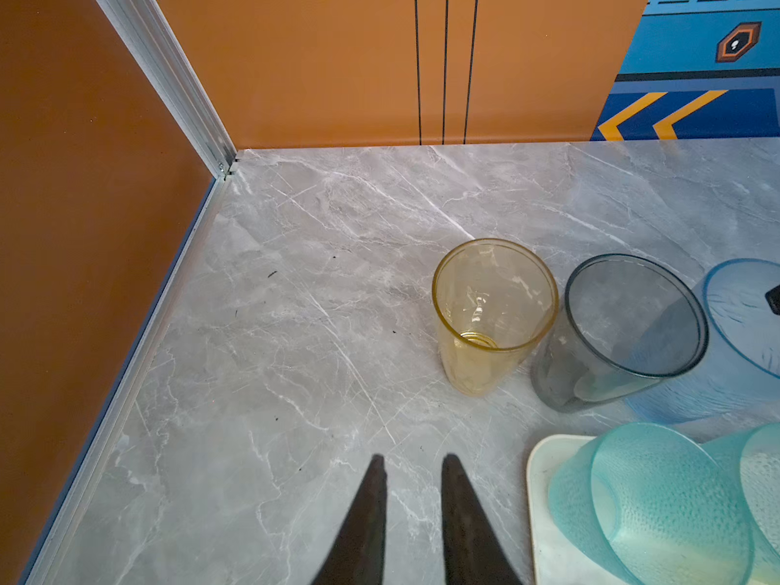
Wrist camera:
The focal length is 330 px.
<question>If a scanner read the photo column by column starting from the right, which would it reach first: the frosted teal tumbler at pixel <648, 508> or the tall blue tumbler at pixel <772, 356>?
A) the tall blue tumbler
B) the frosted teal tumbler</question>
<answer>A) the tall blue tumbler</answer>
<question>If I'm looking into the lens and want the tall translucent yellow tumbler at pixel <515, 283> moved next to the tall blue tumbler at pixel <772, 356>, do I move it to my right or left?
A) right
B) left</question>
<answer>B) left</answer>
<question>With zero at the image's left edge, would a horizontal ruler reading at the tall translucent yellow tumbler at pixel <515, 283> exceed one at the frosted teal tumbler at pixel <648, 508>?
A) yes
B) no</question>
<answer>B) no</answer>
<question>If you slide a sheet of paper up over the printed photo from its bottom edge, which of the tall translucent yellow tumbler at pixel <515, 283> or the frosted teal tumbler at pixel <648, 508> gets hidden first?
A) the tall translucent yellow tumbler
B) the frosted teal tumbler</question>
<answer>B) the frosted teal tumbler</answer>
